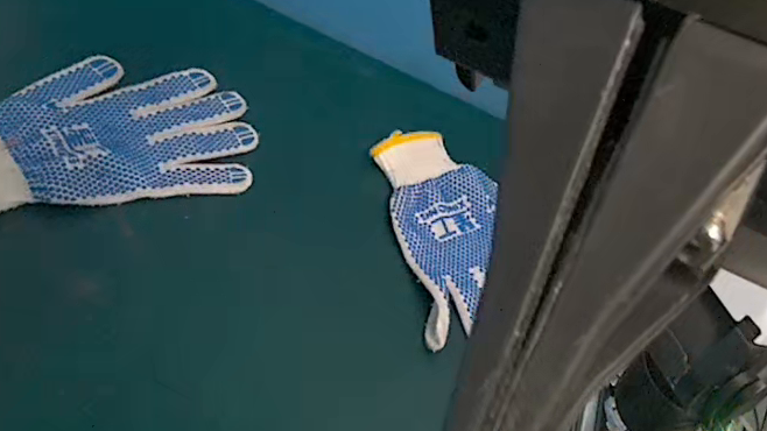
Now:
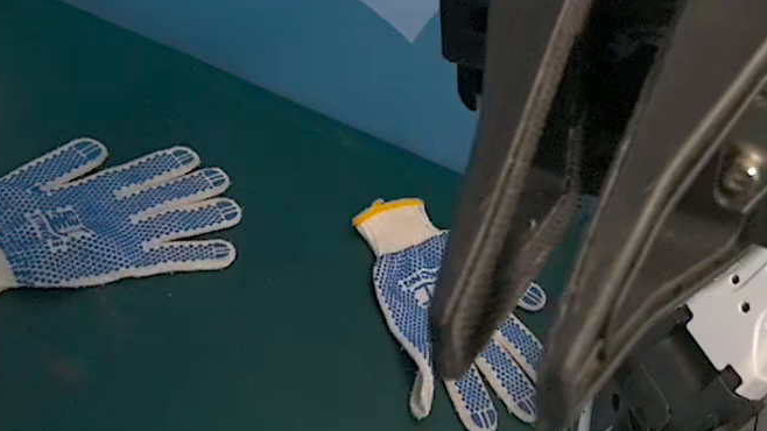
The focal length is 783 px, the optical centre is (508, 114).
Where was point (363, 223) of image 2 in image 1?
[380, 153]
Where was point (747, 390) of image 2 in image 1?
[766, 339]
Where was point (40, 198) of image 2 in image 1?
[55, 114]
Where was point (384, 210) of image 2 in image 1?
[402, 142]
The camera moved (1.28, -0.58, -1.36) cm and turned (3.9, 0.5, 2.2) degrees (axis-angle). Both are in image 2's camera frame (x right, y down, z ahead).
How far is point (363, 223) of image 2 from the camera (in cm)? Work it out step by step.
Same point in image 1: (380, 153)
Lens distortion: small, but non-square pixels can throw off triangulation
Depth by eye ≈ 67.6 cm
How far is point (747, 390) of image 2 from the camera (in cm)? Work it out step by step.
Same point in image 1: (766, 339)
Lens distortion: small, but non-square pixels can throw off triangulation
Depth by eye ≈ 48.0 cm
